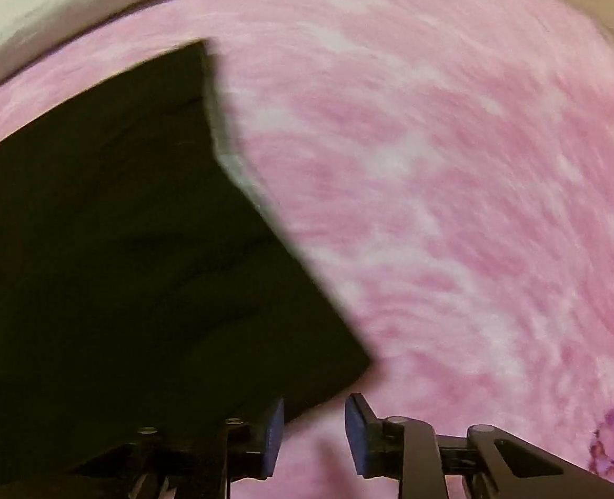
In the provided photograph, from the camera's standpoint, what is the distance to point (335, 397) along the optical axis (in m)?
0.193

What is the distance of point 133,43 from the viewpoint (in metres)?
0.445

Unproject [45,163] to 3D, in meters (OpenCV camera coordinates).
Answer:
(-0.259, -0.096, 0.329)

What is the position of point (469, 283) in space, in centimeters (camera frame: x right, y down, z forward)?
(9.4, 1.7, 21.4)

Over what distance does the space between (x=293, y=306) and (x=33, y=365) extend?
0.187m

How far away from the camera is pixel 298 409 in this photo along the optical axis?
0.629 feet

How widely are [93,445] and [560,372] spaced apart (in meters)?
0.277

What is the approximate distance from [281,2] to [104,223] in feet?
1.148

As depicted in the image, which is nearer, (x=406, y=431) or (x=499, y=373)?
(x=406, y=431)

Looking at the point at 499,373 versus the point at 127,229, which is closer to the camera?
the point at 499,373

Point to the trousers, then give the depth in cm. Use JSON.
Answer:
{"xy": [100, 287], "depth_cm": 24.2}

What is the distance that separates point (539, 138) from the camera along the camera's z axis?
0.272 metres

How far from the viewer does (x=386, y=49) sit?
0.343 metres

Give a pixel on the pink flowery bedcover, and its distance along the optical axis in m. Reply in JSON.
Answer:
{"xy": [495, 181], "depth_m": 0.251}

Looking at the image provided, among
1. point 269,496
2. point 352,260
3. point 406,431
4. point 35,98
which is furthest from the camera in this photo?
point 35,98

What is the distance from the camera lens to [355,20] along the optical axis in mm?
379

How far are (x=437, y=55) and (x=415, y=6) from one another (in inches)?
4.59

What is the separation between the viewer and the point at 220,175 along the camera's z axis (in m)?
0.280

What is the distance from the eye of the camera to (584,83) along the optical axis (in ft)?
1.020
